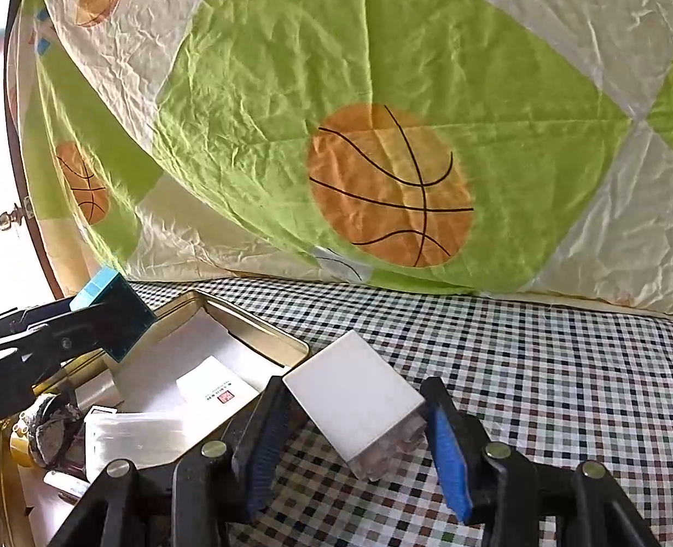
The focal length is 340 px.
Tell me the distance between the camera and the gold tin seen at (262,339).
11.6 inches
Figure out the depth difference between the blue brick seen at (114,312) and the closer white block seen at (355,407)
1.1 inches
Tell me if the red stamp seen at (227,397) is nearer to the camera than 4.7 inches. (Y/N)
N
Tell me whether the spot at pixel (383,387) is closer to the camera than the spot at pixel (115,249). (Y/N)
Y
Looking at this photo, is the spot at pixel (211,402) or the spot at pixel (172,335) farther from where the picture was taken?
the spot at pixel (172,335)
